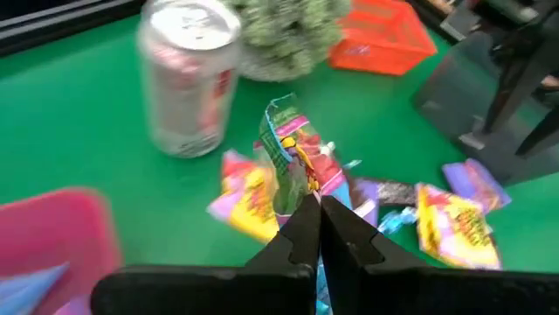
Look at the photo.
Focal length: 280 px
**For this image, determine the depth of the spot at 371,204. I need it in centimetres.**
28.2 cm

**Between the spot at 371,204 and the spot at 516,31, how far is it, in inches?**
7.3 in

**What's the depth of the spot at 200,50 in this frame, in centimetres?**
16.8 cm

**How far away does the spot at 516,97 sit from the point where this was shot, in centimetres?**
21.8 cm

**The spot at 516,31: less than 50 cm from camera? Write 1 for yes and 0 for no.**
1

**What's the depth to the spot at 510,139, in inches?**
13.3 in

